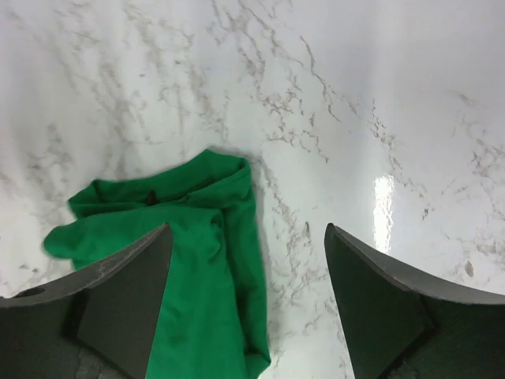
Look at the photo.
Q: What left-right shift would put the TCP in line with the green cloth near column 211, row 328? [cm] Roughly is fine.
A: 3 centimetres left
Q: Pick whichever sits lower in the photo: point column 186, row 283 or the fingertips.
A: point column 186, row 283
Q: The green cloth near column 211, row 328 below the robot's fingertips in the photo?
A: yes
